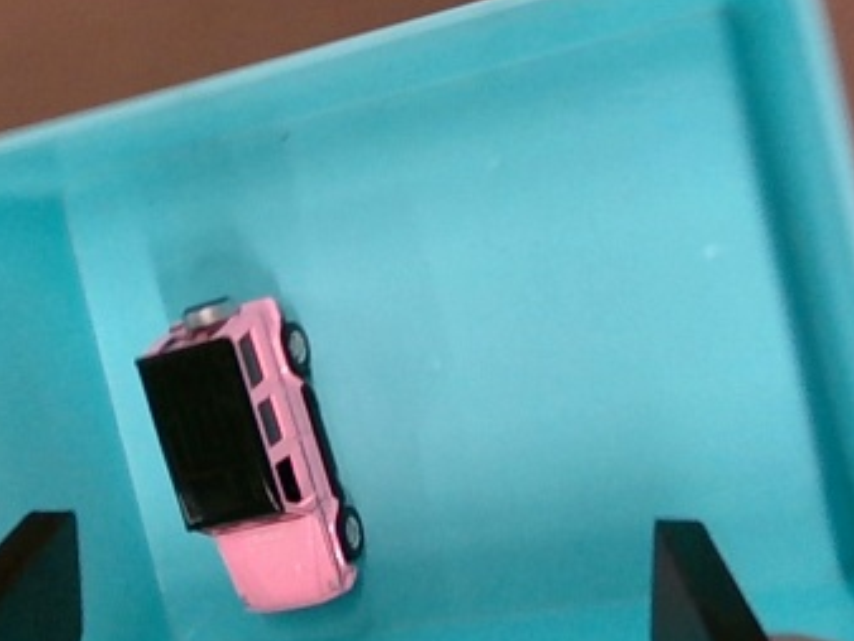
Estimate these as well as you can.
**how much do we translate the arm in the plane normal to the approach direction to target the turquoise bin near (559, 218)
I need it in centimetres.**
right by 5.9cm, then up by 2.2cm

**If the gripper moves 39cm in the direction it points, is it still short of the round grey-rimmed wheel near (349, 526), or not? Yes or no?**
no

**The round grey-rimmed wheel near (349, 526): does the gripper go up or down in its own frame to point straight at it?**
down

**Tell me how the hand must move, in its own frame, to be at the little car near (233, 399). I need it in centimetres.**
left by 5.8cm, then down by 3.5cm, then forward by 17.0cm

